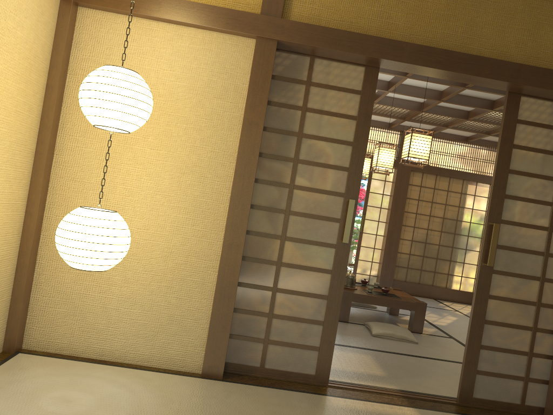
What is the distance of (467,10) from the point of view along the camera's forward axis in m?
3.24

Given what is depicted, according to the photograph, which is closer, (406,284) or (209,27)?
(209,27)

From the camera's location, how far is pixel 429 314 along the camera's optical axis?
6903 mm

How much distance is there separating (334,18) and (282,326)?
2.11 metres

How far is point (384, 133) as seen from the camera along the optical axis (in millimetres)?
8644

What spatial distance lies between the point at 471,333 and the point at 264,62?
235cm

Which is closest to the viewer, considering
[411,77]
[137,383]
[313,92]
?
[137,383]

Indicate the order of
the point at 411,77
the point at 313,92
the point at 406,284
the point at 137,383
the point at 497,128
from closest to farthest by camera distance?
the point at 137,383 → the point at 313,92 → the point at 411,77 → the point at 497,128 → the point at 406,284

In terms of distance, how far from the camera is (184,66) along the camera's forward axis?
313 cm

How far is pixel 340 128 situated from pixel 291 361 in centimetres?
165

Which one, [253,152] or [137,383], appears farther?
[253,152]

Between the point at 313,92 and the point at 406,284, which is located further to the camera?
the point at 406,284

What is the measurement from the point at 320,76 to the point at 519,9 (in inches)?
56.1

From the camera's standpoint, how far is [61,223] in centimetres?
233

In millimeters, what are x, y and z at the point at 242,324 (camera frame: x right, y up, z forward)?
(-232, -804, 3291)

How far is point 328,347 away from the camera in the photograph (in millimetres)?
3318

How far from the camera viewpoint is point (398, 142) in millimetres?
8663

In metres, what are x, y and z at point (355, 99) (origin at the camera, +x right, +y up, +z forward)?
(0.55, 0.75, 3.33)

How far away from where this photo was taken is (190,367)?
10.3 ft

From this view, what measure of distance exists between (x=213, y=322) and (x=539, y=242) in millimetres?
2361

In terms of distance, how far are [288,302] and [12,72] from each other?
2168 mm

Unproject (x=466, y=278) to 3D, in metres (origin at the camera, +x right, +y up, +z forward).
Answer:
(3.47, -1.30, 8.76)

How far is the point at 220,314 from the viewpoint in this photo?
3.10 meters
